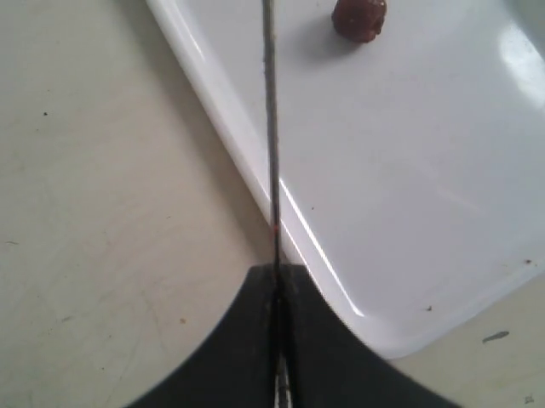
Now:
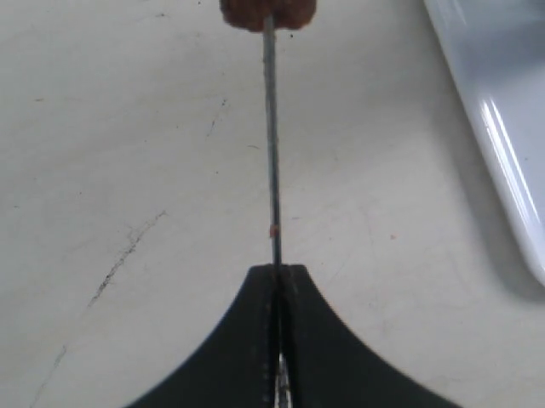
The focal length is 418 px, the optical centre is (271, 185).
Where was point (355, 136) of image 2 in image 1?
[128, 213]
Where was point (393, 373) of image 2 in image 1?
on the gripper
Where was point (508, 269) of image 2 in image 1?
hidden
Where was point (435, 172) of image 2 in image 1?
[220, 238]
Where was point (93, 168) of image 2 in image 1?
out of view
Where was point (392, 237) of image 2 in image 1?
[182, 321]
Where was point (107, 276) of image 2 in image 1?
out of view
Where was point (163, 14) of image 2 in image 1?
out of view
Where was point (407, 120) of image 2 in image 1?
[183, 187]
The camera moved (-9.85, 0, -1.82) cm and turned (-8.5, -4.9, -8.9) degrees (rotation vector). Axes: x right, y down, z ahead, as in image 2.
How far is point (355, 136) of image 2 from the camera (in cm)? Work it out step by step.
Same point in image 1: (128, 213)
Lens distortion: small
Without the rotation = (128, 213) rotated by (8.5, 4.9, 8.9) degrees = (168, 132)
Shift in x = 168 - 355 = -187 px
Pixels from centre = 168 - 271 = -103 px
Depth = (focal length * move right - pixels from centre * move ahead) / shift = (418 * (-9.85) - (-103) * (-1.82)) / (-187) = (-4117.3 - 187.46) / (-187) = -4304.76 / (-187) = 23.0 cm
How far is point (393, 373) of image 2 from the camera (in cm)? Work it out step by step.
Same point in image 1: it moves with the camera, so can't triangulate
Depth: about 6.7 cm
